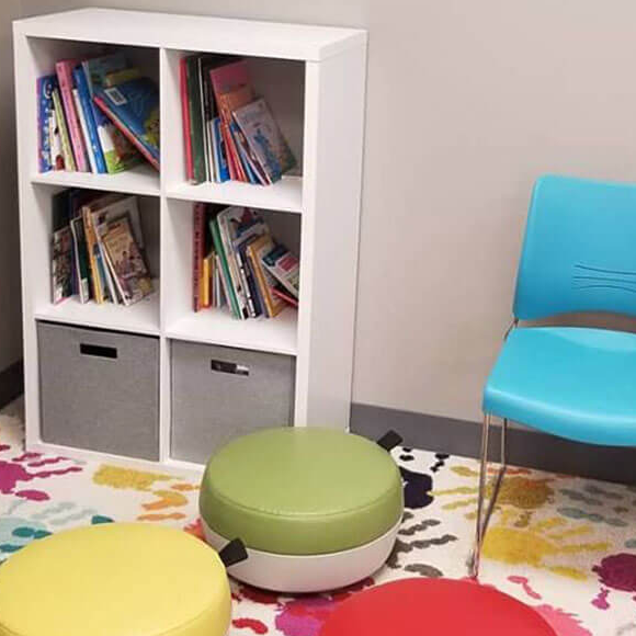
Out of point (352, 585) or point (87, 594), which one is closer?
point (87, 594)

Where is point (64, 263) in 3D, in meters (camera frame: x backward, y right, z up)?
(-3.05, -0.64, 0.14)

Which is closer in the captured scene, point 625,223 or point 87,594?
point 87,594

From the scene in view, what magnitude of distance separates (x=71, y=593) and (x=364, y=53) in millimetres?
1473

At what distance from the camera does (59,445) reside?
308cm

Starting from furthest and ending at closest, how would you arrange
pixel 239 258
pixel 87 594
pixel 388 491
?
pixel 239 258 → pixel 388 491 → pixel 87 594

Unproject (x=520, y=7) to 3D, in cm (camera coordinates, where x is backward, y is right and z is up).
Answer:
(-277, 48, 73)

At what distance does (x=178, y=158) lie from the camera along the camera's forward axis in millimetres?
2814

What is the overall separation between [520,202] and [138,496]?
1158 millimetres

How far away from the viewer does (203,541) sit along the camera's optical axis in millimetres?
2555

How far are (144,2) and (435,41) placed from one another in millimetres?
779

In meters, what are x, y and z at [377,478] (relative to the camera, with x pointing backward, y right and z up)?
(-2.54, 0.13, -0.34)

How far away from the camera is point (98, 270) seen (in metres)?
3.04

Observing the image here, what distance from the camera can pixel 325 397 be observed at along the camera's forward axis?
9.85 feet

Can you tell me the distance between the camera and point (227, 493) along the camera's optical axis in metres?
2.47

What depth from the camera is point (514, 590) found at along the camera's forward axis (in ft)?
8.33

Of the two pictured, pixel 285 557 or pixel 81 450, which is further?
pixel 81 450

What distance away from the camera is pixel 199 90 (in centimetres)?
279

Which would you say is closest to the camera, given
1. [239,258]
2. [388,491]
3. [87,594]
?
[87,594]

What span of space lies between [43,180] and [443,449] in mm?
1228

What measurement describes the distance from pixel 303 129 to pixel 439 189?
37cm

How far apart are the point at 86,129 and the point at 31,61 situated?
204 mm

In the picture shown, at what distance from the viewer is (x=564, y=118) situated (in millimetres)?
2815
